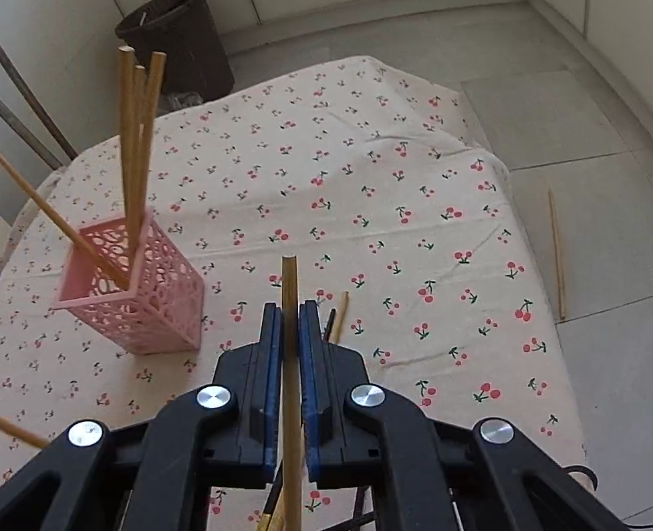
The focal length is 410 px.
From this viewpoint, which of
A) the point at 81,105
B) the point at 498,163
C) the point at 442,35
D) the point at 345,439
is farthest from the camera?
the point at 442,35

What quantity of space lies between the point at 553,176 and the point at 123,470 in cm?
75.1

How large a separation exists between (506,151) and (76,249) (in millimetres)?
708

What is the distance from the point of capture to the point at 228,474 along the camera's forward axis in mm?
67

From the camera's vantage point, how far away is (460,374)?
263mm

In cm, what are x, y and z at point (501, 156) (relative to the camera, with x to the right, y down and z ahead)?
(32.7, -19.2, 69.3)

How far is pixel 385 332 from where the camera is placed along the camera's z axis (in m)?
0.293

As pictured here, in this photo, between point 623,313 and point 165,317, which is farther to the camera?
point 623,313

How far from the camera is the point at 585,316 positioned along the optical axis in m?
0.504

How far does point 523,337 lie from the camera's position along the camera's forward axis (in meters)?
0.264

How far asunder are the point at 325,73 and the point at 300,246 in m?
0.261

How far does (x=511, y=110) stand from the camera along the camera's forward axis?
2.464 ft

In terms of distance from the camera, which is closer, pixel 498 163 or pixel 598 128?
pixel 498 163

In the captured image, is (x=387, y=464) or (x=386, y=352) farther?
(x=386, y=352)

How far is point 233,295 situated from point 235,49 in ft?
3.474

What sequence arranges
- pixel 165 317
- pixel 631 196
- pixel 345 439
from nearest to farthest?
pixel 345 439 → pixel 165 317 → pixel 631 196

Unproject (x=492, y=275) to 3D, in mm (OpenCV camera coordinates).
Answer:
(127, 10, 296)

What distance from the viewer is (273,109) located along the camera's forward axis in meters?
0.466

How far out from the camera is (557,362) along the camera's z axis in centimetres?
24.8

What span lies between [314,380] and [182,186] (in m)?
0.385

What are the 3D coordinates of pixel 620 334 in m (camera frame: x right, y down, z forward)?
(0.419, 0.110, 0.471)

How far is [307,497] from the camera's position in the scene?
0.239 meters

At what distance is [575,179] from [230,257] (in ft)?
1.998
